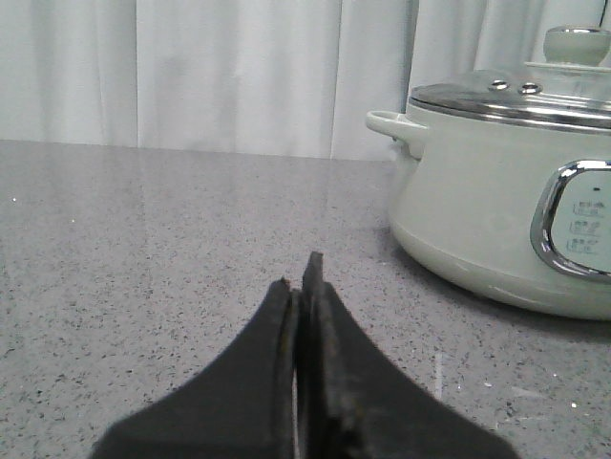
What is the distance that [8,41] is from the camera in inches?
27.84

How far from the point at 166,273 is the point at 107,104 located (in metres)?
0.486

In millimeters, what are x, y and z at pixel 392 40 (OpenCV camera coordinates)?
(134, -259, 728)

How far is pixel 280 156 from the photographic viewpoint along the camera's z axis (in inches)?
31.08

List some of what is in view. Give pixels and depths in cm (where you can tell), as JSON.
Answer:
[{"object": "pale knob", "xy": [578, 43], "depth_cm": 34.8}, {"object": "glass lid", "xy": [535, 96]}, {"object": "pot", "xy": [496, 210], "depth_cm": 30.6}]

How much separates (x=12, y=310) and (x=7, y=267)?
0.071 m

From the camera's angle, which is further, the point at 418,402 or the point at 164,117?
the point at 164,117

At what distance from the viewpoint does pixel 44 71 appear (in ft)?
2.379

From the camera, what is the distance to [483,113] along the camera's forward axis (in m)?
0.304

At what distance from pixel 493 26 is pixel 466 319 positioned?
56.1cm

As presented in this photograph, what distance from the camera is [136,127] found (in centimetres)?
75.8

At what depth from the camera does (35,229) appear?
42.9 cm

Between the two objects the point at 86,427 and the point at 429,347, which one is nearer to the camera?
the point at 86,427

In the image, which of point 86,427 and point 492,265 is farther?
point 492,265

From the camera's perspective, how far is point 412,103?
1.215 ft

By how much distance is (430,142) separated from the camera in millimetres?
341

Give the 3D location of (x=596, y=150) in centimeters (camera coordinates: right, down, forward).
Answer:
(16.6, -3.3, 27.1)

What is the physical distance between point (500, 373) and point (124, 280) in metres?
0.259
